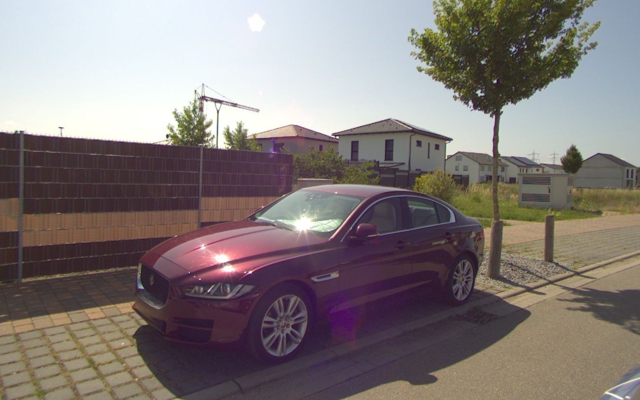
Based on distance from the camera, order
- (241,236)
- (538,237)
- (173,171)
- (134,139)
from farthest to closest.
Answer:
(538,237)
(173,171)
(134,139)
(241,236)

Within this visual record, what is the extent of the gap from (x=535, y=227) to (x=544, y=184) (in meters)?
8.70

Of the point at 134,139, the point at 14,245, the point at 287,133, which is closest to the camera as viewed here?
the point at 14,245

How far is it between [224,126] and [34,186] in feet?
76.8

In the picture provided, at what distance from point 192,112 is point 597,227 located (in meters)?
15.5

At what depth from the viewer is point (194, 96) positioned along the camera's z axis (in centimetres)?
1876

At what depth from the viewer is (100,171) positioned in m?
5.67

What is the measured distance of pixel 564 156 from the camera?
52614mm

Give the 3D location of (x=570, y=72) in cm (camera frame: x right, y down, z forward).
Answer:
(433, -213, 756)

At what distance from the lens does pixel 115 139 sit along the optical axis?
5.76 m

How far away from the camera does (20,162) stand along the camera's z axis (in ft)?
16.3

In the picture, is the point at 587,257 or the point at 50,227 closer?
the point at 50,227

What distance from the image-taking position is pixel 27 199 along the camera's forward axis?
505cm

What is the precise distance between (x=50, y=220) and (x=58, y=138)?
106 centimetres

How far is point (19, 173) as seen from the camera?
499 cm

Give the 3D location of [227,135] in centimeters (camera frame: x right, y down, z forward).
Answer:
(-637, -423, 2787)

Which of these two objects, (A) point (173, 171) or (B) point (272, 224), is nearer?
(B) point (272, 224)

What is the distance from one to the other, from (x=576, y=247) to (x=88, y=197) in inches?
397

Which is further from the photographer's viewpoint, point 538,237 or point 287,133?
point 287,133

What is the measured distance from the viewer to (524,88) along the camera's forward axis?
7.81 m

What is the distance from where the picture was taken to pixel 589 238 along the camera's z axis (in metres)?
11.5

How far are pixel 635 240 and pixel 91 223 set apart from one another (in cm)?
1276

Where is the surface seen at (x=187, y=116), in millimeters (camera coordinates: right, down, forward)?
(-5985, -3633, 18177)
